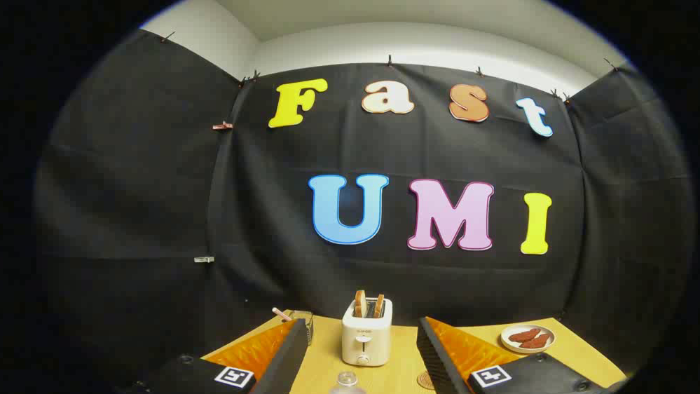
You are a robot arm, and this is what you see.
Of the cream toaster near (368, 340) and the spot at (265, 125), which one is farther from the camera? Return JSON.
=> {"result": "spot at (265, 125)"}
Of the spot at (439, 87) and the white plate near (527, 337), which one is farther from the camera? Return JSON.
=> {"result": "spot at (439, 87)"}
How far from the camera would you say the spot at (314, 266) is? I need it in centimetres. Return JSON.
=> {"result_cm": 82.3}
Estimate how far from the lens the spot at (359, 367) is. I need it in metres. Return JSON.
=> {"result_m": 0.419}
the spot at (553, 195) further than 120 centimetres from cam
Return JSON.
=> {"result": false}
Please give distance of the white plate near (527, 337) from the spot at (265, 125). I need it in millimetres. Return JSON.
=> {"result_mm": 1432}
